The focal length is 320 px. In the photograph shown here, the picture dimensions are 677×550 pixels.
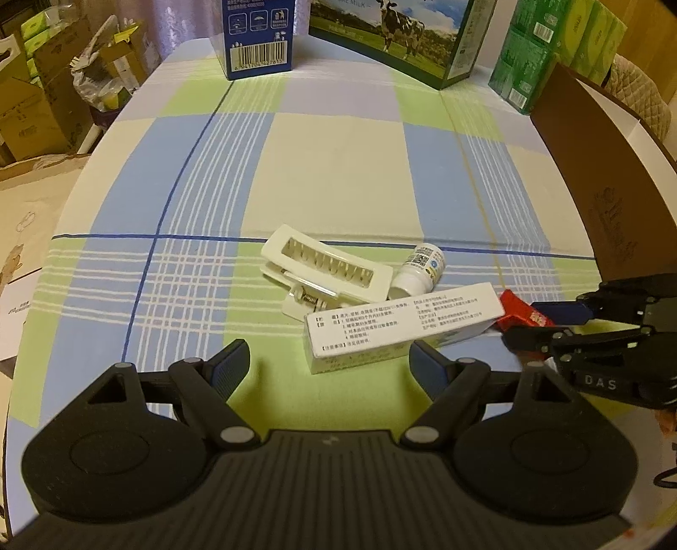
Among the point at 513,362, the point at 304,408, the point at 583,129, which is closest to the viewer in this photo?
the point at 304,408

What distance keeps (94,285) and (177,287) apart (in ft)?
0.26

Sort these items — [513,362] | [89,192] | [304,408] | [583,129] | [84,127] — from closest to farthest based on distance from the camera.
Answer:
1. [304,408]
2. [513,362]
3. [89,192]
4. [583,129]
5. [84,127]

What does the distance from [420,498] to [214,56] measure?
554 millimetres

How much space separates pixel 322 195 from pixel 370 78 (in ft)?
0.81

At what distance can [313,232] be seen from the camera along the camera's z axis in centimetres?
24.6

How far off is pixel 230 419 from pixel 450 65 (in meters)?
0.48

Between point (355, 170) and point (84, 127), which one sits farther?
point (84, 127)

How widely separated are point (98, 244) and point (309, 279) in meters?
0.19

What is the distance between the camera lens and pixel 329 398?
0.18 meters

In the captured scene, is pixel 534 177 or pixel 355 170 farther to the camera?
pixel 534 177

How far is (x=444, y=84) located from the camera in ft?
1.28

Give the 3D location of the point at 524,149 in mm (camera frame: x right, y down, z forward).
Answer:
(265, -162, 350)

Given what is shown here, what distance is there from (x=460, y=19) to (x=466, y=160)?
20.5 centimetres

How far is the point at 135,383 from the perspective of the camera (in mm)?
75

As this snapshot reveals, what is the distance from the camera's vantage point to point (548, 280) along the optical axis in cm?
24.6

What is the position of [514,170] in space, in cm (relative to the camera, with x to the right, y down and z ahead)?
(22.1, -11.8, 32.0)

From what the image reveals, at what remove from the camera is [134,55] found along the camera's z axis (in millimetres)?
610

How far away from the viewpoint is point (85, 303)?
0.635 feet

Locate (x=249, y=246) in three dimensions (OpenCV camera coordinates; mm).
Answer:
(-62, -17, 234)

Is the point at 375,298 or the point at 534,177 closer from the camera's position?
the point at 375,298

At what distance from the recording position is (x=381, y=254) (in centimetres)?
24.2

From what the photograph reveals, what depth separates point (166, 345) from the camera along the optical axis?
7.45 inches
